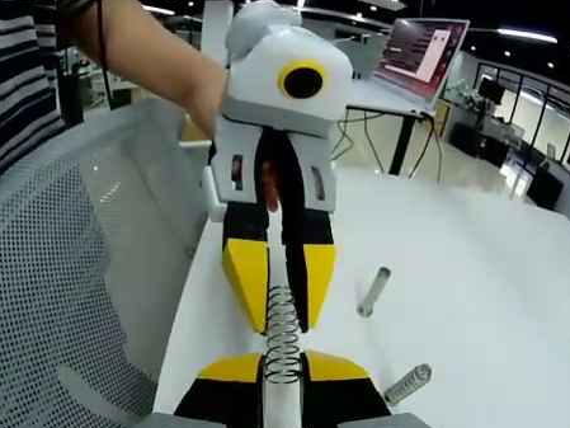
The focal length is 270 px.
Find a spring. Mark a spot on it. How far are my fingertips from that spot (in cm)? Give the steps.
Where the fingertips would meet: pixel (282, 358), depth ≈ 12.5 cm
Spring: pixel (283, 365), depth ≈ 12.1 cm
Ahead = object depth - fingertip depth = 12.1 - 12.5 = -0.4 cm
Right of the fingertips ≈ 0.0 cm
Down from the fingertips ≈ 0.1 cm
Straight-line distance = √(ahead² + right² + down²) = √((-0.4)² + 0.0² + 0.1²) = 0.4 cm
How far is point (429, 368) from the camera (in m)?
0.146
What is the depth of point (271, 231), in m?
0.347
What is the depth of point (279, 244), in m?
0.328
